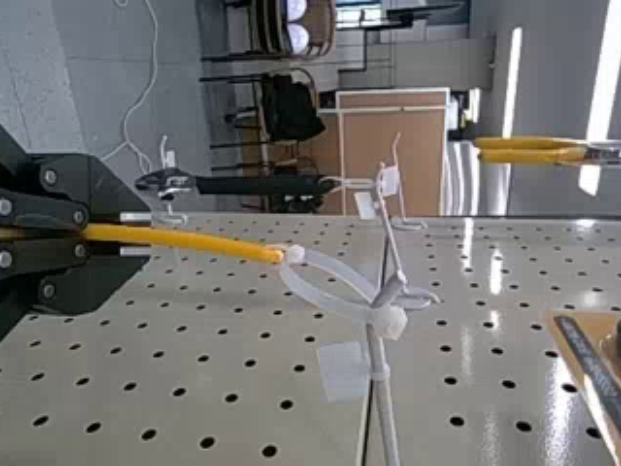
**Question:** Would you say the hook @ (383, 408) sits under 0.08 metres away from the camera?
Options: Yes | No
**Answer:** No

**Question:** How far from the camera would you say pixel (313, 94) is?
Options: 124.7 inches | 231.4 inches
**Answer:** 124.7 inches

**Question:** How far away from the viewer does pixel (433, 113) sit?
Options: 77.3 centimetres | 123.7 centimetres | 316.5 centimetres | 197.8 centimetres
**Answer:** 316.5 centimetres

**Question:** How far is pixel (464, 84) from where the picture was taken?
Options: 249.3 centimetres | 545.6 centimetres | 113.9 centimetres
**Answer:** 545.6 centimetres

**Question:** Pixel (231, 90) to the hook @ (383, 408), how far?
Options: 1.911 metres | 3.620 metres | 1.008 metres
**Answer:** 3.620 metres

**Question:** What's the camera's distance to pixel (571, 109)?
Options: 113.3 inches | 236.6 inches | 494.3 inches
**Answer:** 113.3 inches

